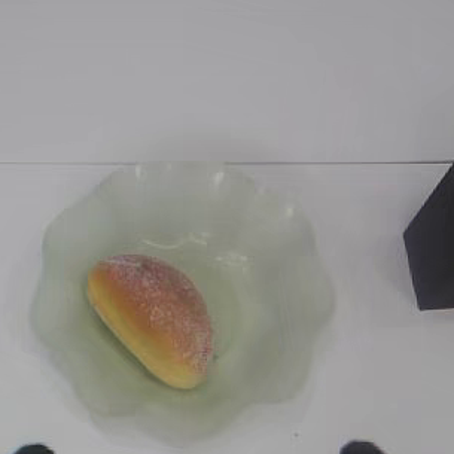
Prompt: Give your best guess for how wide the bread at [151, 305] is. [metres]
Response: 0.066

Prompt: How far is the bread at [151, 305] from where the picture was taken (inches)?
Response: 20.1

